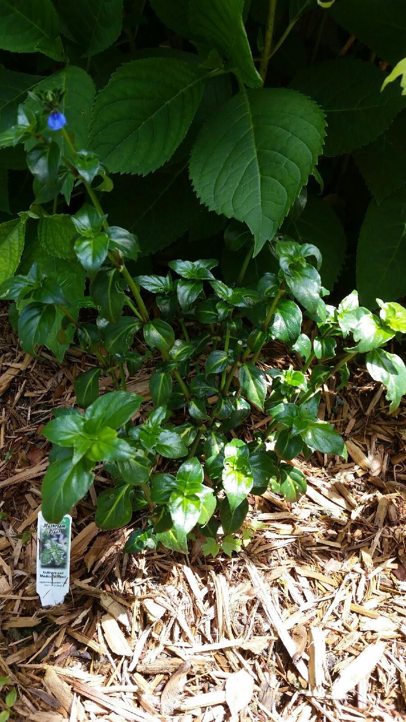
From where this photo was taken, how far away is the dark green leaf seen at <258, 157> (centimeters)? Use a full sentence. The distance from the camera to the dark green leaf seen at <258, 157> comes out to 100.5 centimetres.
Which is at less depth: the plant stem seen at <117, 255> or the white plant tag seen at <53, 560>? Use a full sentence. Weighing the plant stem seen at <117, 255> against the white plant tag seen at <53, 560> for camera distance, the nearer is the plant stem.
What's the z-distance of the point at <303, 595> from the camera (centimeters)? Use a full sentence. From where the picture was taken, the point at <303, 595> is about 109.2 centimetres away.
By how much does the camera's distance to the point at <396, 214> exceed its distance to the point at <391, 366> (centimeters)? Use a full sentence. The difference in camera distance, the point at <396, 214> minus the point at <391, 366>, is 30.1 centimetres.
Tell me the distance from the viewpoint to the point at <185, 208>. Answer in centimeters. Use a full sentence. The point at <185, 208> lies at roughly 120.7 centimetres from the camera.
